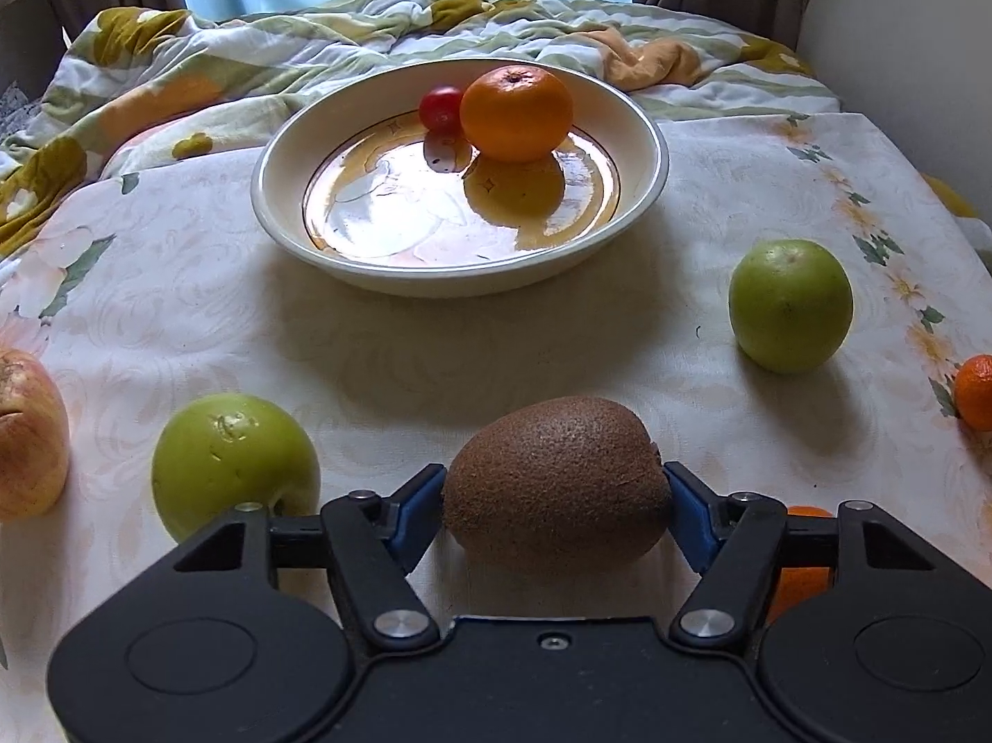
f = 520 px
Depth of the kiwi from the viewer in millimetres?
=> I'd estimate 118 millimetres.
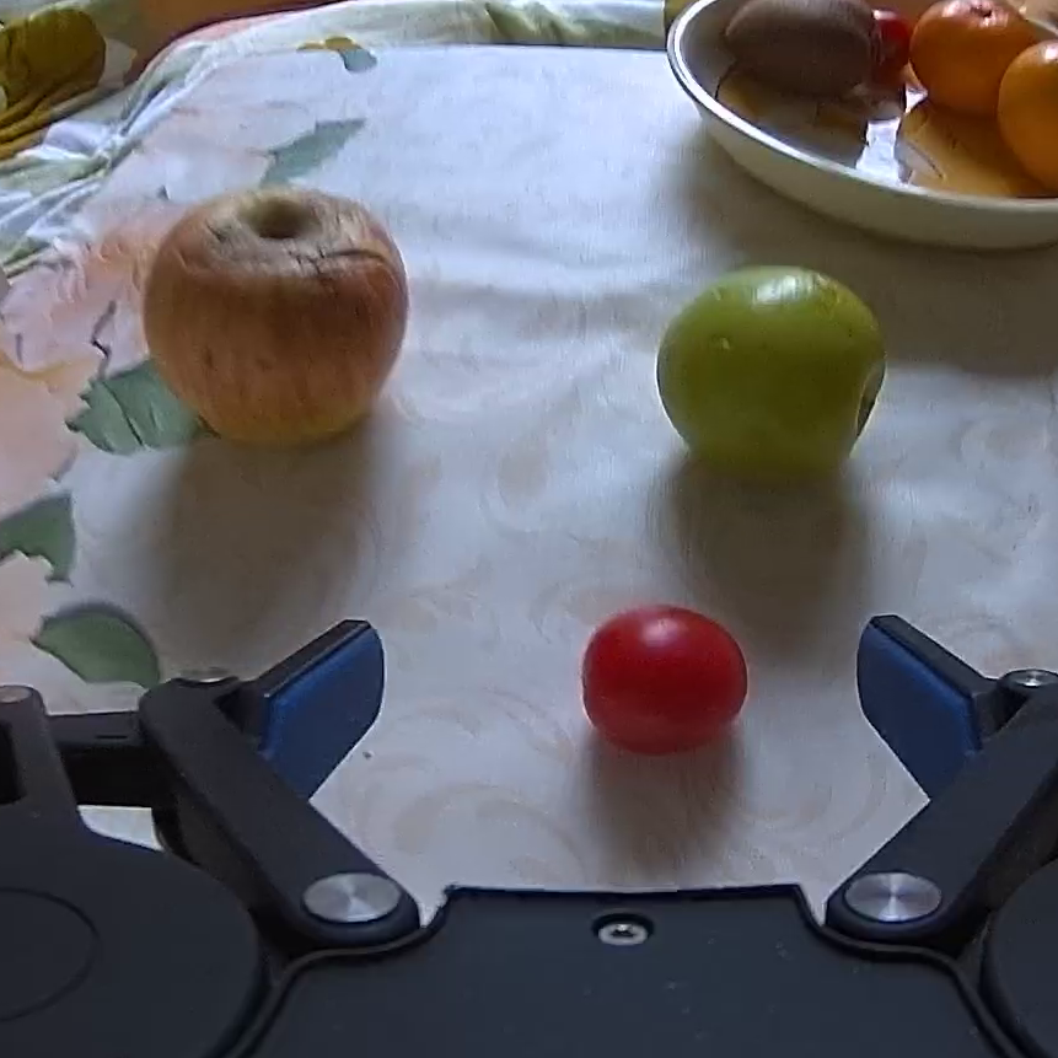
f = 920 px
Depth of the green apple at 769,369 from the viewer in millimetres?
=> I'd estimate 202 millimetres.
